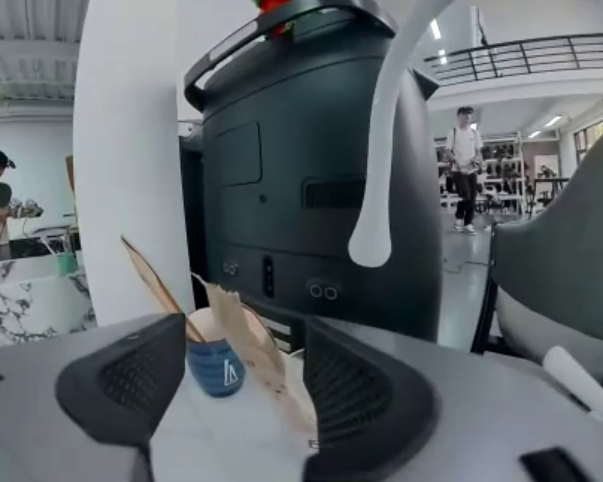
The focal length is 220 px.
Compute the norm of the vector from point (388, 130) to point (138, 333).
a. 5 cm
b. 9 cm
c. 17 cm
c. 17 cm
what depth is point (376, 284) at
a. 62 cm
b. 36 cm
b. 36 cm
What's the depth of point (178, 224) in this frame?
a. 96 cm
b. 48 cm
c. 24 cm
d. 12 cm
b. 48 cm
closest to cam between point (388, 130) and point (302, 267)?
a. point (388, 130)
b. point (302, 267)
a. point (388, 130)
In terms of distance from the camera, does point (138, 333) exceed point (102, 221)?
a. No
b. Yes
a. No
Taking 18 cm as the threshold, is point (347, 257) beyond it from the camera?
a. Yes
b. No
a. Yes
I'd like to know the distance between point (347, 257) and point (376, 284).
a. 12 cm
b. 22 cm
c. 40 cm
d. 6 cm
d. 6 cm
